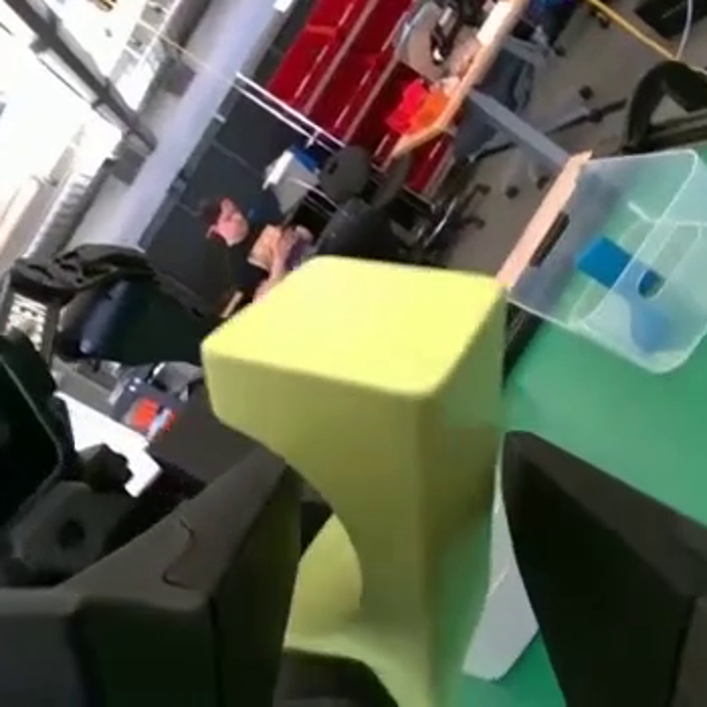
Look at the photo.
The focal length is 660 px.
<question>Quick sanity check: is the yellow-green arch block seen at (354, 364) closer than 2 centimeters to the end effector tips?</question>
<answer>No.</answer>
